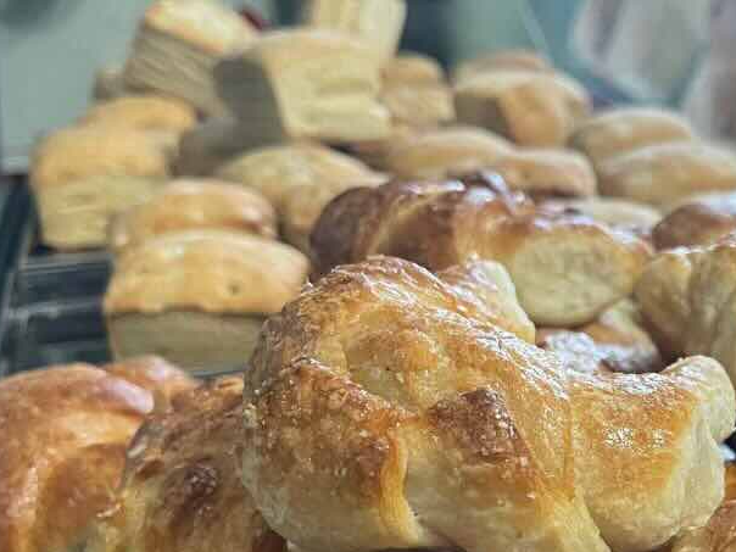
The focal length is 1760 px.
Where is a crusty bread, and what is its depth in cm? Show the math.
Pixel: (467, 438)
Edge pixels: (247, 397), (720, 481)
Apparent size = √((720 − 247)² + (481 − 397)²) = 480 px
Physical size ≈ 10.9 cm
Depth = focal length × physical size / apparent size = 1760 × 10.9 / 480 = 40.0 cm
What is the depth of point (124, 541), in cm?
46.2
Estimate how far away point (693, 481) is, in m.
0.423
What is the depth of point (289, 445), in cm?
39.1
